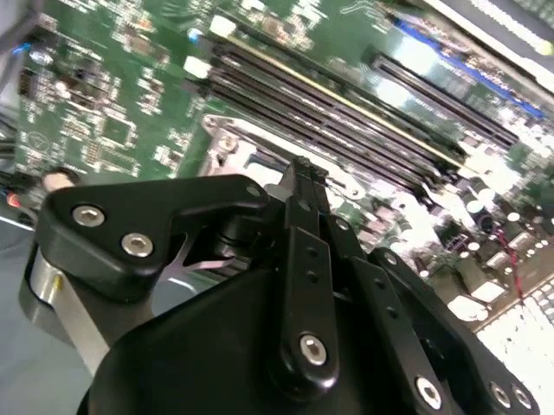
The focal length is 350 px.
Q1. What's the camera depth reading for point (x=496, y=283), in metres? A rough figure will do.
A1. 0.21 m

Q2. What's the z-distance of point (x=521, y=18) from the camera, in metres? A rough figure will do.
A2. 0.10 m

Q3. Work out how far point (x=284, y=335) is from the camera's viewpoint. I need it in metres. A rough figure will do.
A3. 0.06 m

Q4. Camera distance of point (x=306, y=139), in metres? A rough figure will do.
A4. 0.19 m

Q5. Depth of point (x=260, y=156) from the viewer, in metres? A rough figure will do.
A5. 0.19 m

